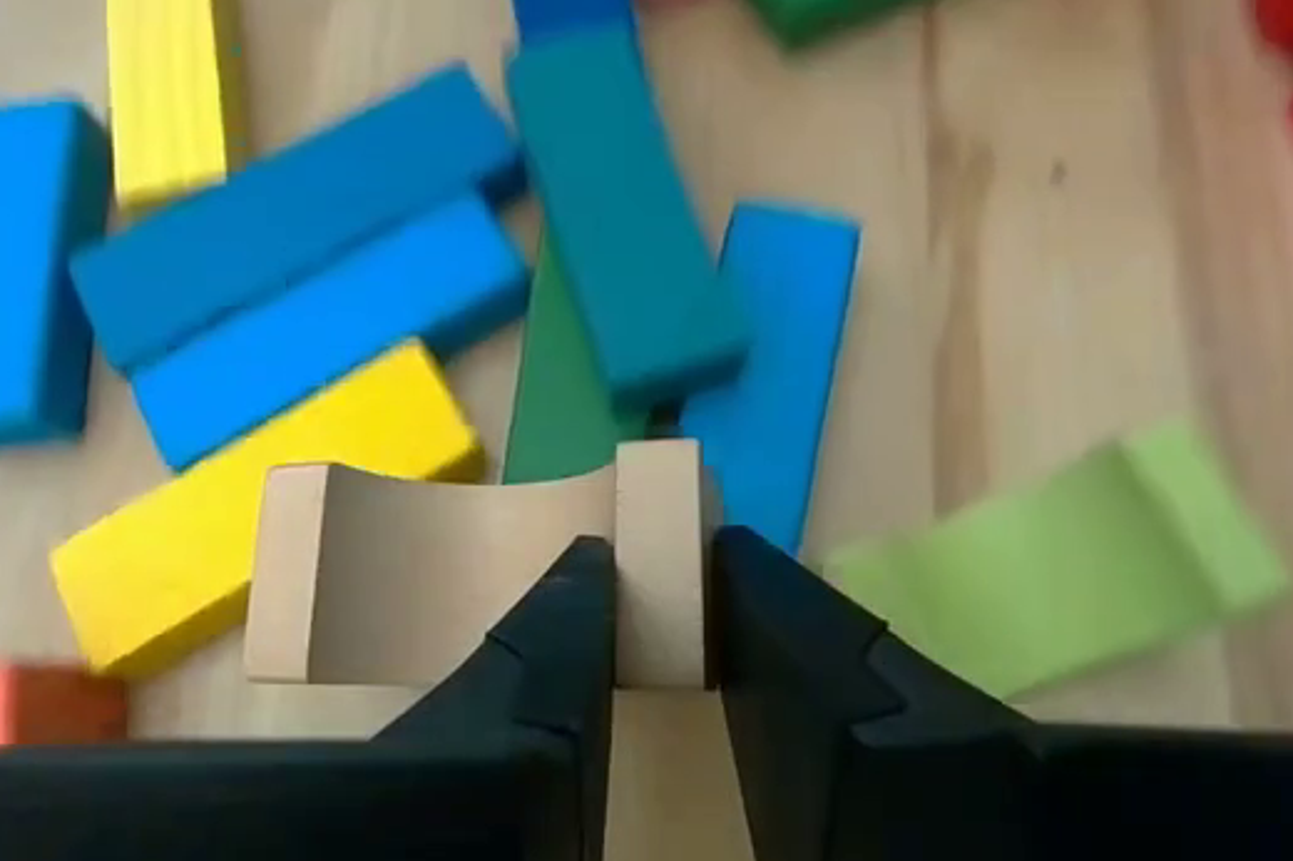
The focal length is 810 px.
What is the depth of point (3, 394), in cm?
14.8
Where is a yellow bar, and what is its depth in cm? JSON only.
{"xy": [170, 23], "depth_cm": 17.6}
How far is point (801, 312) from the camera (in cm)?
14.3
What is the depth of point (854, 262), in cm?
14.8
